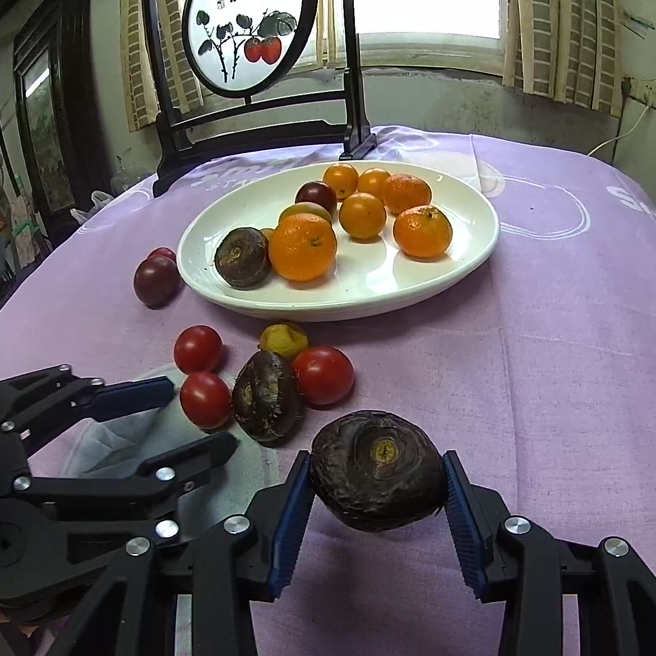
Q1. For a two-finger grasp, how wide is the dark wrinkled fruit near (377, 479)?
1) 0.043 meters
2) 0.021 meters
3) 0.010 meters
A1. 1)

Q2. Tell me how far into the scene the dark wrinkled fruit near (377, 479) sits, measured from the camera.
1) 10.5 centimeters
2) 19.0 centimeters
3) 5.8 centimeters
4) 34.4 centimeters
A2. 1)

